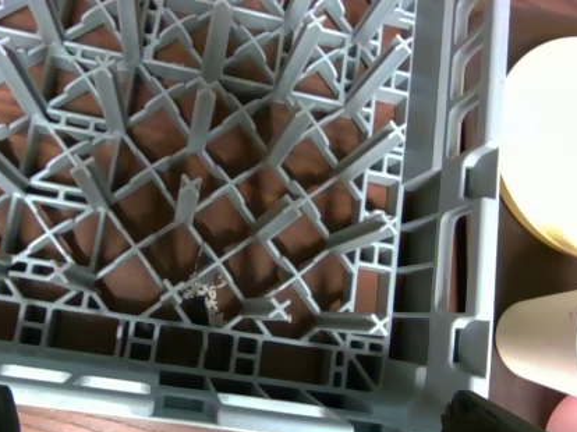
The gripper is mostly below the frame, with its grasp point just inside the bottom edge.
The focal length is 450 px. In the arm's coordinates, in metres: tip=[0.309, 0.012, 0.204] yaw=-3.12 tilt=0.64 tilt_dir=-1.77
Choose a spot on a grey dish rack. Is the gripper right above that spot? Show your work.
Grey dish rack: pixel (347, 381)
Going straight down, the gripper lands at: (177, 355)
Offset right in the image: about 0.115 m
Offset up in the image: about -0.016 m
Image right, in the arm's axes = (cos(yaw), sin(yaw)) = (cos(-3.12), sin(-3.12)) = (-1.000, -0.022)
Image up, in the arm's axes = (-sin(yaw), cos(yaw)) = (0.022, -1.000)
Move = offset right * image right + offset up * image up = 0.115 * (-1.000, -0.022) + (-0.016) * (0.022, -1.000) = (-0.115, 0.013) m
New position = tip + move = (0.309, 0.012) + (-0.115, 0.013) = (0.194, 0.025) m
Distance to move = sqrt((-0.115)^2 + 0.013^2) = 0.116 m
Lined up (within 0.02 m)? 0.116 >= 0.02, so no
